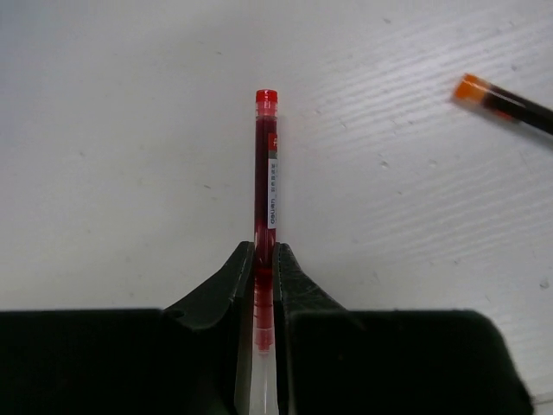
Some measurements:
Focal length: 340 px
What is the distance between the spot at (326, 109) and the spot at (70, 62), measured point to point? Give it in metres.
0.153 metres
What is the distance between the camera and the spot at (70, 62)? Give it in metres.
0.194 metres
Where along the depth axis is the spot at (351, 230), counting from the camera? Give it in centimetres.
15.6 centimetres
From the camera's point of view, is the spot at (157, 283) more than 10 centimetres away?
Yes
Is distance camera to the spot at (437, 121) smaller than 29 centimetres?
Yes
